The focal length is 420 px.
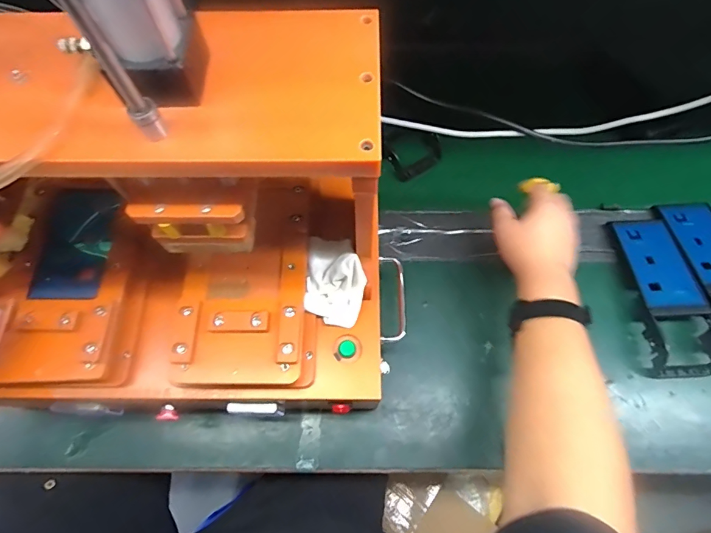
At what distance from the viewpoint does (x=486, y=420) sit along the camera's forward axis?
500mm

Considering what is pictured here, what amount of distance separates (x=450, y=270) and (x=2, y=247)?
471 millimetres

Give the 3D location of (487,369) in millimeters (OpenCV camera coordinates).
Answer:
(165, 128, 525)

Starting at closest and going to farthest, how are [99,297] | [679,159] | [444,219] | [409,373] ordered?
[99,297]
[409,373]
[444,219]
[679,159]

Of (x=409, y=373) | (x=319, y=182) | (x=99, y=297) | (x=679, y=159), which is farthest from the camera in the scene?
(x=679, y=159)

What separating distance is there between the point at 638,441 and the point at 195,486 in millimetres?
1031

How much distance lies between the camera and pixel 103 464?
1.661 ft

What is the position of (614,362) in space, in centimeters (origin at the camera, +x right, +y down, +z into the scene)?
(32.4, 12.1, 52.8)

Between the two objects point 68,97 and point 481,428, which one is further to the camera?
point 481,428

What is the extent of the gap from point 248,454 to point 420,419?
209mm

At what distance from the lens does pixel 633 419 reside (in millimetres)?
508

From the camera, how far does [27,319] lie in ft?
1.321

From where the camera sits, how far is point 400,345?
0.544 m

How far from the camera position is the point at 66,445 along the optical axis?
20.01 inches

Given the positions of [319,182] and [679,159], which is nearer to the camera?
[319,182]

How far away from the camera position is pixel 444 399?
0.518 meters

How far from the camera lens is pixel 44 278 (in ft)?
1.394

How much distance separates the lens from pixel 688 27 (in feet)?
2.420

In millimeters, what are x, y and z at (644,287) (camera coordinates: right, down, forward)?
(365, 27, 535)

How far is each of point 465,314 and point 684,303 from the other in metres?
0.263

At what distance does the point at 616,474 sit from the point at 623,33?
81.1cm

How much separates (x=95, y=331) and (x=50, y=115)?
0.724 feet

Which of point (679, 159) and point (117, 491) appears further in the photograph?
point (679, 159)
